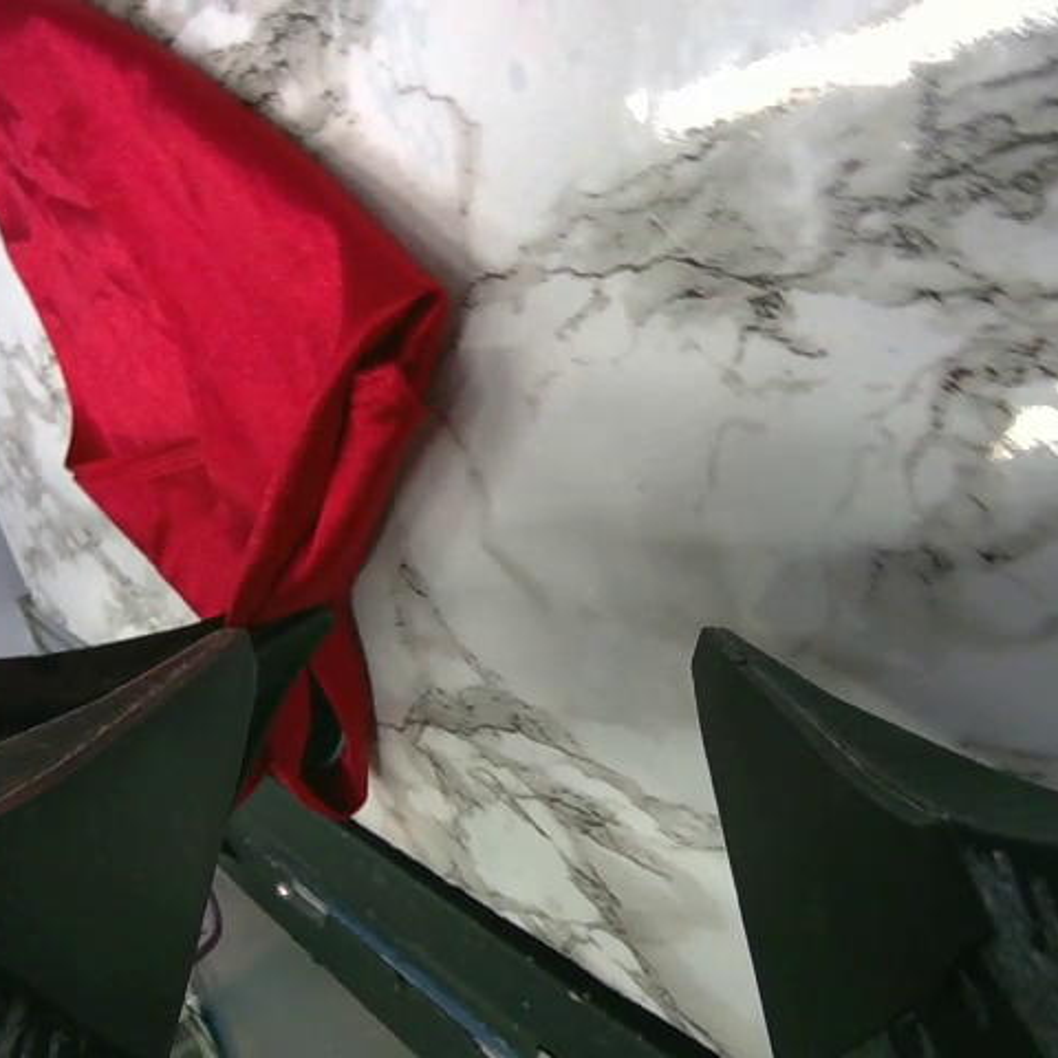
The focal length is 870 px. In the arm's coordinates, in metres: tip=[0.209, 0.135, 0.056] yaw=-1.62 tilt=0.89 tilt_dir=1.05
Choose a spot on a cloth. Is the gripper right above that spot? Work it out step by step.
Cloth: at (243, 329)
Spot straight below the gripper: (636, 558)
Error right in the image ≈ -0.139 m
Error up in the image ≈ 0.020 m
Image right, in the arm's axes = (cos(yaw), sin(yaw)) = (cos(-1.62), sin(-1.62)) = (-0.049, -0.999)
Image up, in the arm's axes = (-sin(yaw), cos(yaw)) = (0.999, -0.049)
Move = error right × image right + error up × image up = -0.139 × (-0.049, -0.999) + 0.020 × (0.999, -0.049) = (0.027, 0.138) m
Goal = tip + move = (0.209, 0.135) + (0.027, 0.138) = (0.236, 0.273) m
Length of the move = √(0.027² + 0.138²) = 0.141 m
Lined up (within 0.02 m)? 0.141 ≥ 0.02, so no
